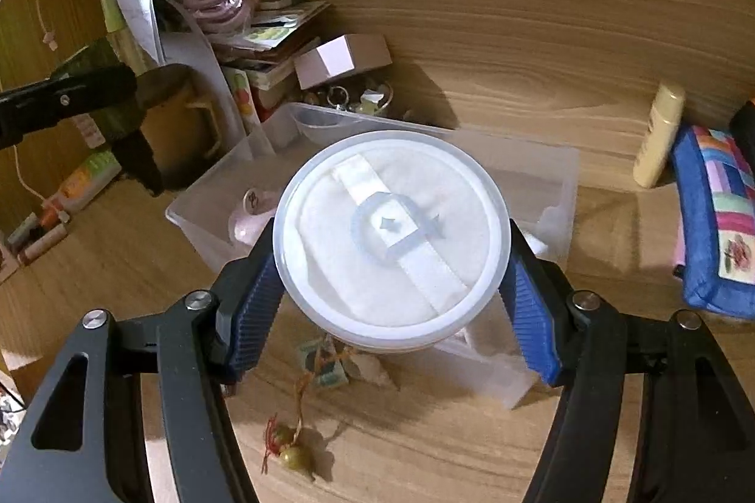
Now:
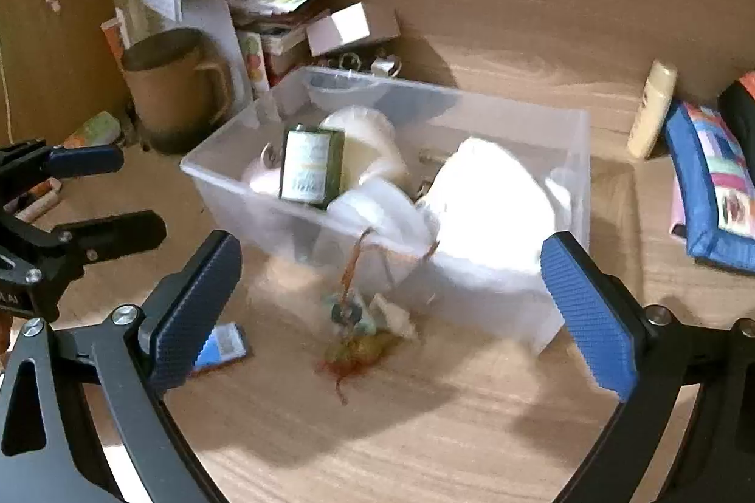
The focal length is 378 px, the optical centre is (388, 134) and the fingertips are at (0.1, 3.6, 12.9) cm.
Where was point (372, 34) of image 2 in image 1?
[358, 66]
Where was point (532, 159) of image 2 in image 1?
[524, 195]
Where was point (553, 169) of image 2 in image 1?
[545, 208]
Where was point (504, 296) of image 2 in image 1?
[479, 349]
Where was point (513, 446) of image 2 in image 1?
[474, 498]
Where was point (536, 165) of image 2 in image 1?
[526, 205]
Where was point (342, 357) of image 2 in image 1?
[314, 402]
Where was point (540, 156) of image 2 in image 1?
[532, 193]
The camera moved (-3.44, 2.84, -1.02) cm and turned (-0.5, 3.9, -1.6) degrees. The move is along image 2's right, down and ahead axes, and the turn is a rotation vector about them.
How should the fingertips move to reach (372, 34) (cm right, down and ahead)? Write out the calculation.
Match in image 1: (358, 66)
Lens distortion: small
With the camera's turn undone = (358, 66) rotated by (0.5, -3.9, 1.6) degrees = (334, 61)
Shift in x = 334 - 372 = -38 px
Pixels from centre = 334 - 388 = -54 px
Depth = (focal length * move right - pixels from centre * move ahead) / shift = (378 * (-3.44) - (-54) * (-1.02)) / (-38) = (-1300.32 - 55.08) / (-38) = -1355.4 / (-38) = 35.7 cm
Right of the camera: about -1.6 cm
Down from the camera: about -9.8 cm
From the fingertips = (right, down, depth) - fingertips = (-1.6, -9.8, 35.7) - (0.1, 3.6, 12.9) = (-1.7, -13.4, 22.8) cm
Between the fingers? no
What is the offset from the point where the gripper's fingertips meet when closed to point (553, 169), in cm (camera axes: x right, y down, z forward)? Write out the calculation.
Match in image 1: (545, 208)
Lens distortion: small
With the camera's turn undone = (545, 208) rotated by (0.5, -3.9, 1.6) degrees = (513, 207)
Shift in x = 513 - 553 = -40 px
Pixels from centre = 513 - 388 = 125 px
Depth = (focal length * move right - pixels from centre * move ahead) / shift = (378 * (-3.44) - 125 * (-1.02)) / (-40) = (-1300.32 - (-127.5)) / (-40) = -1172.82 / (-40) = 29.3 cm
Right of the camera: about 13.7 cm
Down from the camera: about 2.9 cm
From the fingertips = (right, down, depth) - fingertips = (13.7, 2.9, 29.3) - (0.1, 3.6, 12.9) = (13.6, -0.7, 16.4) cm
Between the fingers? no
